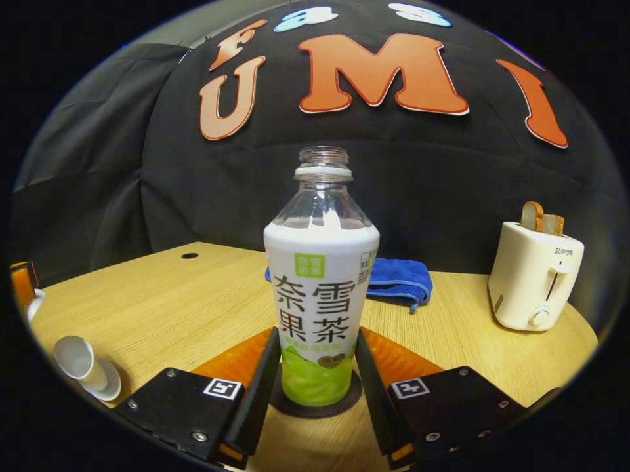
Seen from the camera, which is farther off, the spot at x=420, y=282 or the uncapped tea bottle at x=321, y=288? spot at x=420, y=282
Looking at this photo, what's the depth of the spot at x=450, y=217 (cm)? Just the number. 34.4
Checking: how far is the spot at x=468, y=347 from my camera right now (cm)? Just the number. 17.0
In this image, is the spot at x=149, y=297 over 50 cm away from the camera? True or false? false
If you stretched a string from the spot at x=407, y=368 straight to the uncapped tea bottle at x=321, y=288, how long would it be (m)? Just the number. 0.070
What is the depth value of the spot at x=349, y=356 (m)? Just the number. 0.110
